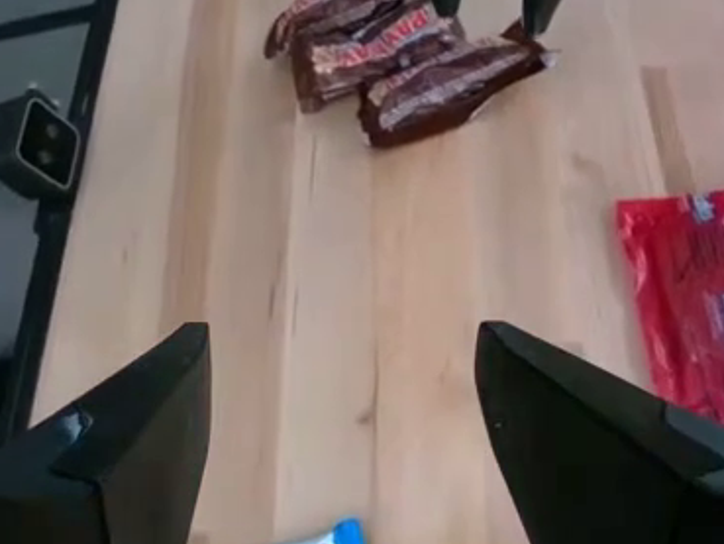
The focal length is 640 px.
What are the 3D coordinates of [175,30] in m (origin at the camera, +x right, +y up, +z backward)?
(-0.124, 0.160, -0.410)

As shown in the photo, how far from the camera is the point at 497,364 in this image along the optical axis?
10.1 cm

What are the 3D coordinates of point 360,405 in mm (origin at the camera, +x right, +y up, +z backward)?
(-2, -59, -289)

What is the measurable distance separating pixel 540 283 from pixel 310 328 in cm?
10.7

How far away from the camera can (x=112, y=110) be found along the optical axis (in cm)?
39.6

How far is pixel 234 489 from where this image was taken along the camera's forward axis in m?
0.29

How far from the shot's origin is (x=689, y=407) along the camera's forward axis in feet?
0.84

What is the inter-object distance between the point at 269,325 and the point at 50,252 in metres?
0.15

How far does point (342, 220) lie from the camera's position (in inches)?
12.87

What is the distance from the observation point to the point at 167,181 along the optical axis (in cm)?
36.3

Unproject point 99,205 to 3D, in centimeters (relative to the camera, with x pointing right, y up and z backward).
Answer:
(-15.7, 4.0, -36.8)

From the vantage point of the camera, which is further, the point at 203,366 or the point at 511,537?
the point at 511,537

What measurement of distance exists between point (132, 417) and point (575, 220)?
0.26 metres

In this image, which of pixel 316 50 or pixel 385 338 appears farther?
pixel 316 50

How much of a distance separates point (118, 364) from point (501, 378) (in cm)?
27.1

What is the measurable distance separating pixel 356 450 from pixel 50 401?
167mm

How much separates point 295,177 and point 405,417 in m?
0.14

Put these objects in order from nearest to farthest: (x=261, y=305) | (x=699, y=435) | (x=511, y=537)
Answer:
1. (x=699, y=435)
2. (x=511, y=537)
3. (x=261, y=305)

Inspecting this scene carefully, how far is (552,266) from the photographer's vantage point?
0.964 feet

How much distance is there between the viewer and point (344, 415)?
29.0 centimetres

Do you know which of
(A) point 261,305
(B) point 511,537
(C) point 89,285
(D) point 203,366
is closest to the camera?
(D) point 203,366

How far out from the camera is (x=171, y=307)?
33.0 cm

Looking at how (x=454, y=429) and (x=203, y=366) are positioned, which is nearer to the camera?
(x=203, y=366)
